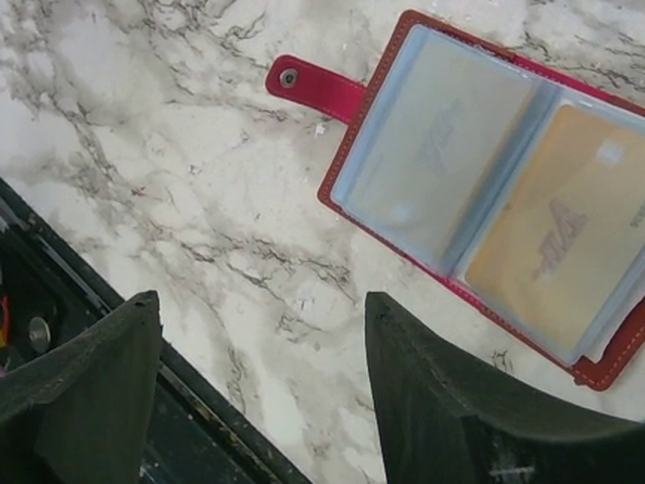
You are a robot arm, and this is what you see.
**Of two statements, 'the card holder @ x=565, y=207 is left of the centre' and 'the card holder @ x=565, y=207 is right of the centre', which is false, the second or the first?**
The first.

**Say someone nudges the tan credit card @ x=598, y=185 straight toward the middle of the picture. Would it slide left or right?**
Left.

